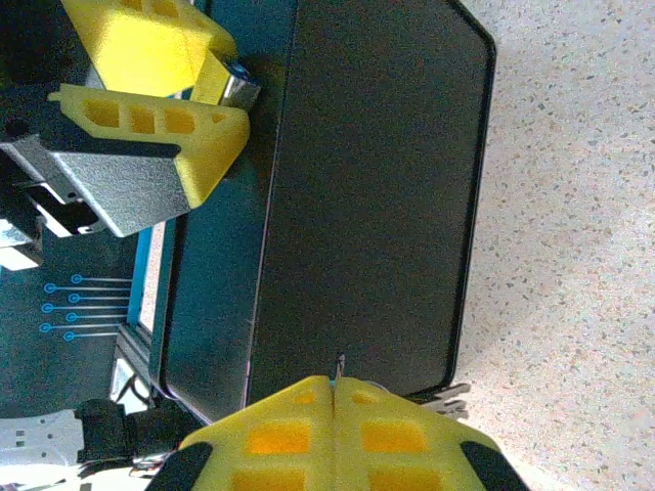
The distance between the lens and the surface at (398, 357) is 22.0 centimeters.
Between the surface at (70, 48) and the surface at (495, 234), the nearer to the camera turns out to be the surface at (70, 48).
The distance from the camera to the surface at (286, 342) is 16.0 centimeters.
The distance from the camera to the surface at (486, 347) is 26.3 centimeters.
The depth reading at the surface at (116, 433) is 48.1 centimeters.
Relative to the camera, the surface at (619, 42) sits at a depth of 22.2 centimeters.
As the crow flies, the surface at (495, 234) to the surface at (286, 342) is 17.1 centimeters.
